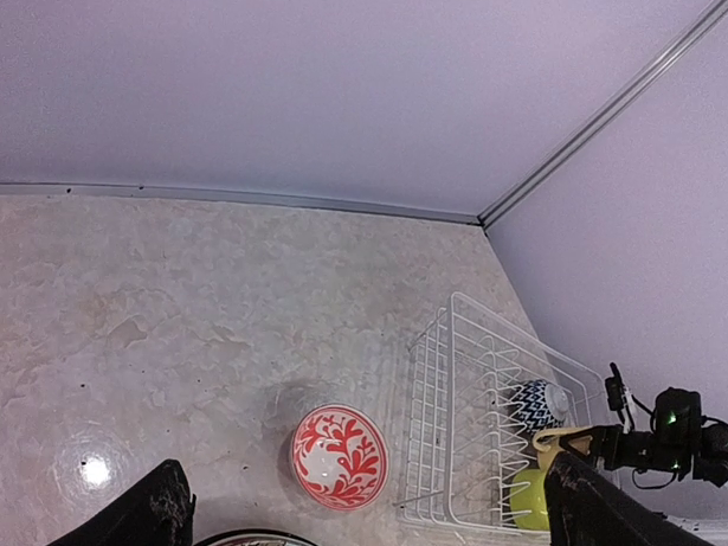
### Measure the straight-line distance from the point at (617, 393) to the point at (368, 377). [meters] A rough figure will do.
0.39

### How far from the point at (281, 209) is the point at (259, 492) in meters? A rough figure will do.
0.40

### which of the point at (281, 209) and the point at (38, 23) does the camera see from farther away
point at (281, 209)

